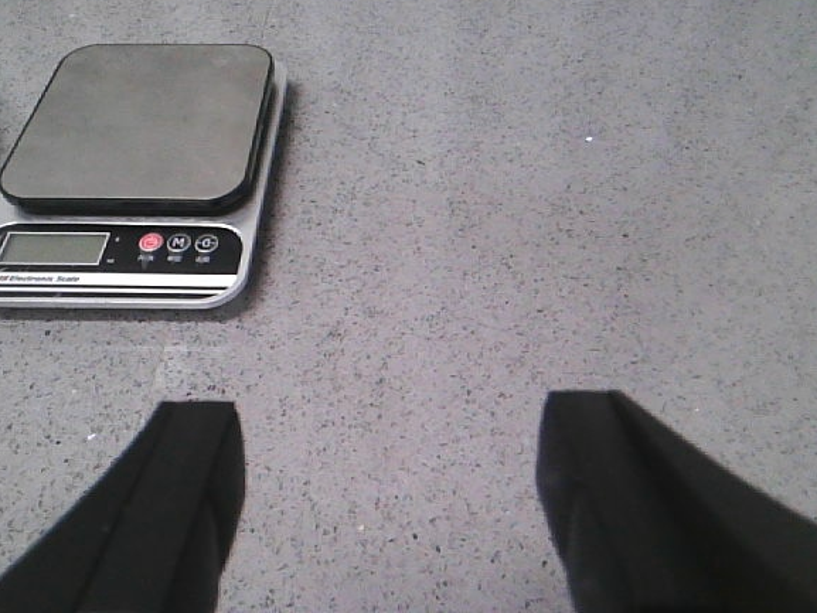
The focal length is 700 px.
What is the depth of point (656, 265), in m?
0.373
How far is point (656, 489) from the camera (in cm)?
8.5
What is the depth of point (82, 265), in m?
0.356
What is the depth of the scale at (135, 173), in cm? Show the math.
Physical size ≈ 14.2 cm
Opposite edges: (0, 174), (268, 178)
Size in the image = sqrt((268 - 0)^2 + (178 - 174)^2) = 268 px
Depth = focal length * physical size / size in the image = 700 * 14.2 / 268 = 37.1 cm
